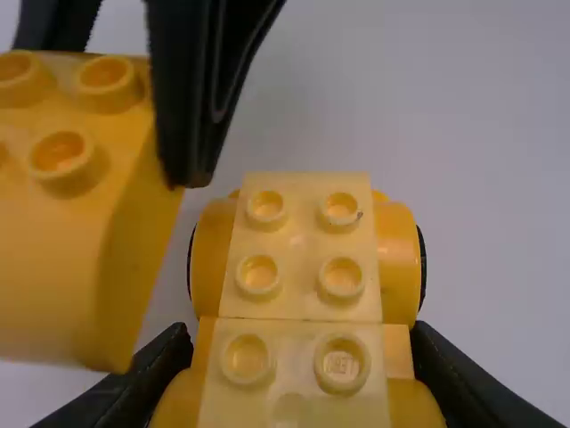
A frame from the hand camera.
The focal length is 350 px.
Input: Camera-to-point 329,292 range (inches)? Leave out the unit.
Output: 2.5
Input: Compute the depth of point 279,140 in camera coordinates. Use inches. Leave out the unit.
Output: 5.7
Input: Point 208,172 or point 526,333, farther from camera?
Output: point 526,333
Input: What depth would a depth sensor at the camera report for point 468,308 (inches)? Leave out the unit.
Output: 4.2
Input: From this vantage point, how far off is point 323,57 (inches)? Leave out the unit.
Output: 6.7
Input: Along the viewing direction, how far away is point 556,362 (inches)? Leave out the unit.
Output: 4.0
